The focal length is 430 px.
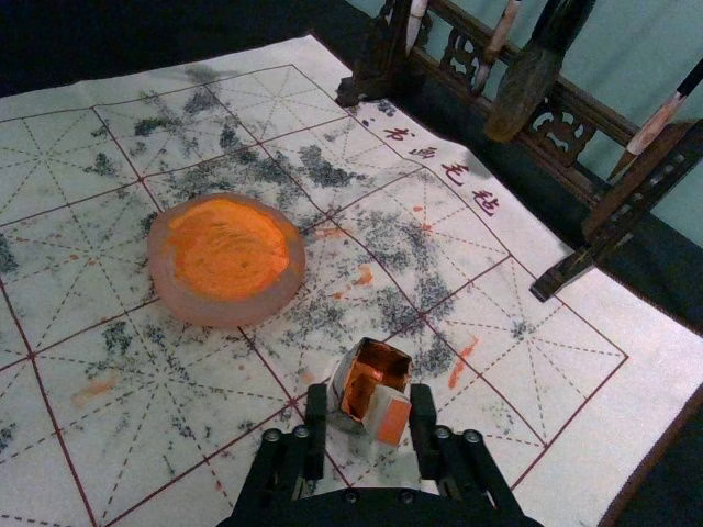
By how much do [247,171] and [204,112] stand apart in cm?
8.5

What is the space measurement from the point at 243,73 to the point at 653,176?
35.7cm

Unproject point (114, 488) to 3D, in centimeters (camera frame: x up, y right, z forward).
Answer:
(-10.2, -10.6, 19.4)

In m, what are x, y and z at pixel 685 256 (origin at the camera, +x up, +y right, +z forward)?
(0.006, 0.275, 0.350)

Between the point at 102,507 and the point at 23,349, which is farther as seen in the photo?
the point at 23,349

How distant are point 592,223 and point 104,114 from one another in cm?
38.0

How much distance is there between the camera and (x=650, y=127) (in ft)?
0.79

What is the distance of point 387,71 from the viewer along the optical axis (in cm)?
40.7

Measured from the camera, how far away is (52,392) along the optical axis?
0.707ft

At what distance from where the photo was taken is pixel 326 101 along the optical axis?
0.41 m

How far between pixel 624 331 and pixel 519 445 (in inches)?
4.89

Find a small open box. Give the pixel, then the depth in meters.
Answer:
[374, 372], 0.211 meters

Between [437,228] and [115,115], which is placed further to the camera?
[115,115]

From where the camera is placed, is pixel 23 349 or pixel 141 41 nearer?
pixel 23 349

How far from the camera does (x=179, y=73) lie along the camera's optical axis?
40.7 centimetres

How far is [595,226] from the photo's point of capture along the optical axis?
0.911 ft

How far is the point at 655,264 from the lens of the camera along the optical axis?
339 millimetres

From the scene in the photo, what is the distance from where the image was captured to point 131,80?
1.268 feet

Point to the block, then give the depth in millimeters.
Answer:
(390, 415), 148 millimeters
